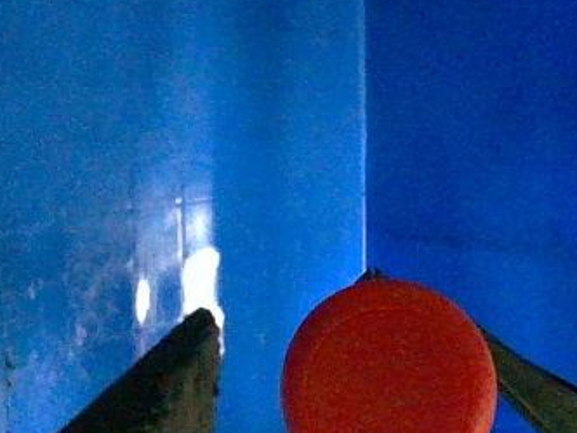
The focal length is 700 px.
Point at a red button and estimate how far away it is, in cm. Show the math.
Position in the image: (388, 374)
Edges: (282, 392), (496, 392)
Apparent size = 496 - 282 = 214 px
True size ≈ 3.8 cm
Distance from the camera = focal length · true size / apparent size = 700 · 3.8 / 214 = 12.4 cm
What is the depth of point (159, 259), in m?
0.34
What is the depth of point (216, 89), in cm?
37.0
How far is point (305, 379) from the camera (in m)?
0.12
